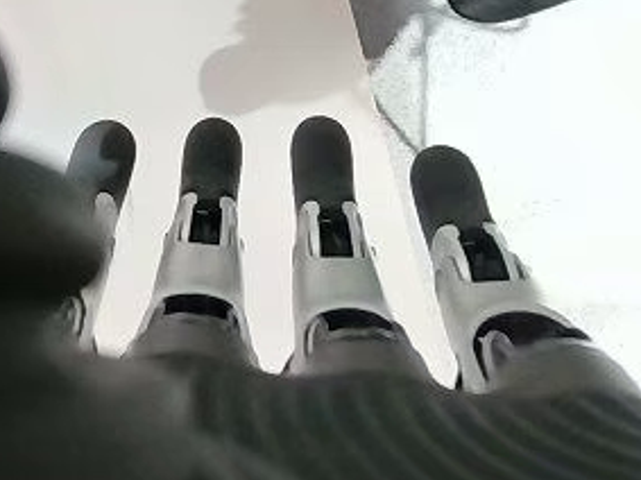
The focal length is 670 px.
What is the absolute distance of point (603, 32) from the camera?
1.738ft

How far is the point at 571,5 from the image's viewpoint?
1.740ft

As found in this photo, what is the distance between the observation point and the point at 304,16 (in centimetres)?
41.6

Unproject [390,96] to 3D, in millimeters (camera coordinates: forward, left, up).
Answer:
(580, -59, 123)

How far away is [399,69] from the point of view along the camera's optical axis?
1.877ft

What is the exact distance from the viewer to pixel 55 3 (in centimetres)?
18.7

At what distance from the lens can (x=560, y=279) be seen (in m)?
0.589

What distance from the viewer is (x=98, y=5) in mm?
208

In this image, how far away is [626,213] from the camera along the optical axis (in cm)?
56.1

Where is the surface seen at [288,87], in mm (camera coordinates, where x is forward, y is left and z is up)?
(367, 17, 84)

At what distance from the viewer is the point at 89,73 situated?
201mm

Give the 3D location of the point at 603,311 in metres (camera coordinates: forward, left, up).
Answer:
(0.587, -0.215, -0.050)
